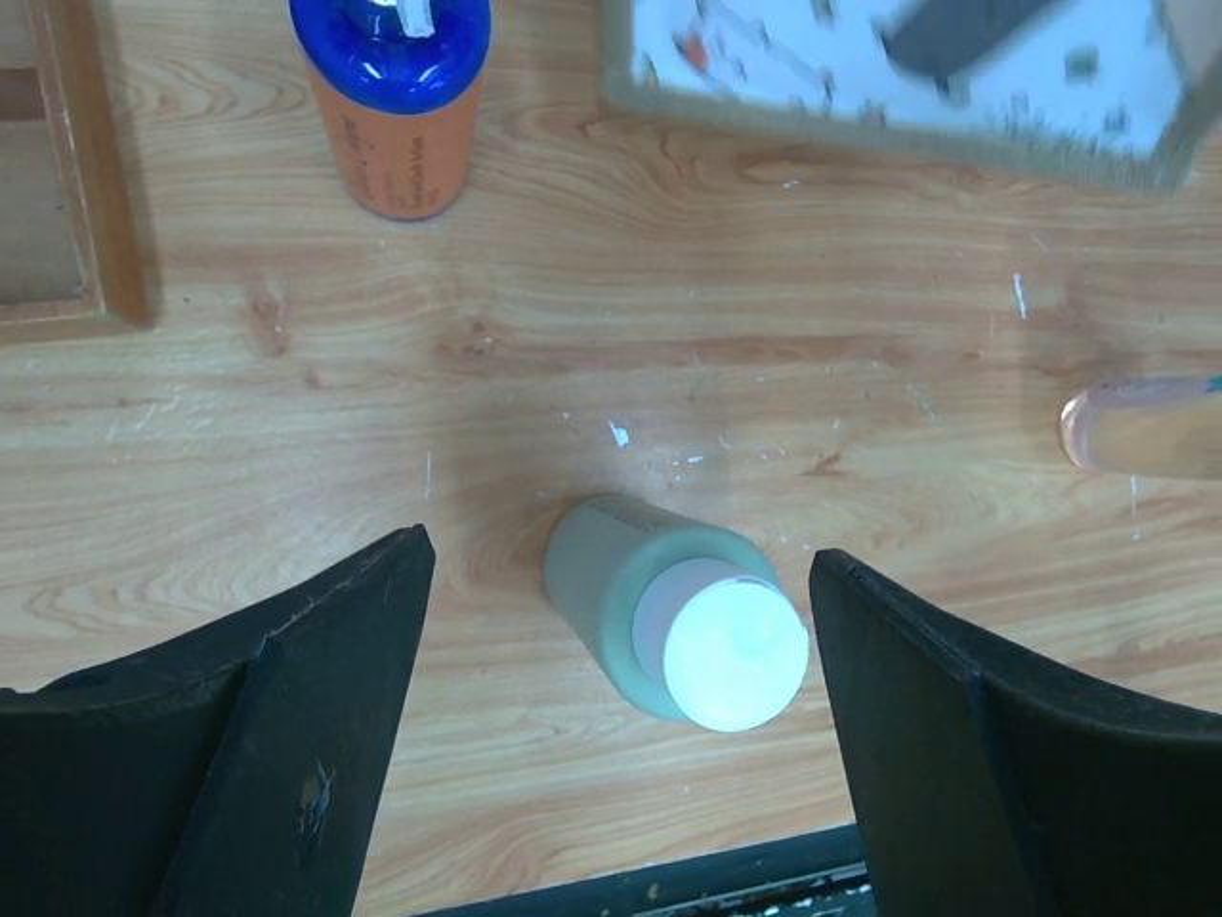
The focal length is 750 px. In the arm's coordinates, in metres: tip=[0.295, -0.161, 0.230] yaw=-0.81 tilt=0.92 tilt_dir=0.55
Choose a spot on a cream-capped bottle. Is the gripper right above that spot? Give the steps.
Cream-capped bottle: at (673, 600)
Going straight down, the gripper lands at: (505, 507)
Offset right in the image ≈ 0.035 m
Offset up in the image ≈ -0.021 m
Image right, in the arm's axes = (cos(yaw), sin(yaw)) = (cos(-0.81), sin(-0.81)) = (0.689, -0.724)
Image up, in the arm's axes = (-sin(yaw), cos(yaw)) = (0.724, 0.689)
Move = offset right · image right + offset up · image up = 0.035 · (0.689, -0.724) + (-0.021) · (0.724, 0.689) = (0.009, -0.040) m
New position = tip + move = (0.295, -0.161) + (0.009, -0.040) = (0.304, -0.201) m
Length of the move = √(0.009² + (-0.040)²) = 0.041 m
Lined up (within 0.02 m)? 0.041 ≥ 0.02, so no
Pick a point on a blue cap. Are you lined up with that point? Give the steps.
Blue cap: at (388, 71)
Going straight down, the gripper lands at: (505, 507)
Offset right in the image ≈ -0.051 m
Offset up in the image ≈ 0.128 m
Image right, in the arm's axes = (cos(yaw), sin(yaw)) = (cos(-0.81), sin(-0.81)) = (0.689, -0.724)
Image up, in the arm's axes = (-sin(yaw), cos(yaw)) = (0.724, 0.689)
Move = offset right · image right + offset up · image up = -0.051 · (0.689, -0.724) + 0.128 · (0.724, 0.689) = (0.058, 0.125) m
New position = tip + move = (0.295, -0.161) + (0.058, 0.125) = (0.353, -0.036) m
Length of the move = √(0.058² + 0.125²) = 0.138 m
Lined up (within 0.02 m)? 0.138 ≥ 0.02, so no
